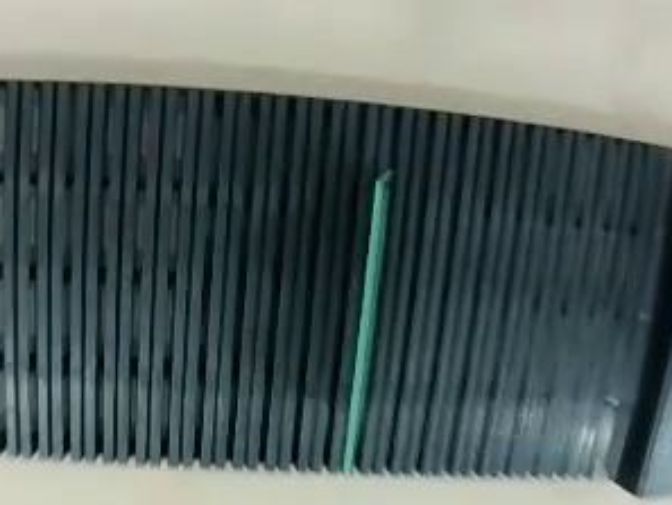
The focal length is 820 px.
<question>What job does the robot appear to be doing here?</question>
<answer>Placing or removing a thin green piece</answer>
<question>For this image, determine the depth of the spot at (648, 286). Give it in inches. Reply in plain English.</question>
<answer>The spot at (648, 286) sits about 15.4 in away.</answer>
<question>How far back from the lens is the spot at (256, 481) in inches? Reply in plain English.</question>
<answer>Around 15.8 in.</answer>
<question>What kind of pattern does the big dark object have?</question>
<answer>It has a row of narrow parallel ridges with gaps between them.</answer>
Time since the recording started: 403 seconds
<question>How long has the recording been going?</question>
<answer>It has been going for 403 seconds.</answer>
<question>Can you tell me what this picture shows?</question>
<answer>A dark, slotted rack sits on a pale surface with a single thin green piece standing in one of its slots.</answer>
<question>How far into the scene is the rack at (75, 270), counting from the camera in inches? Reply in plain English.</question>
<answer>Roughly 13.6 in.</answer>
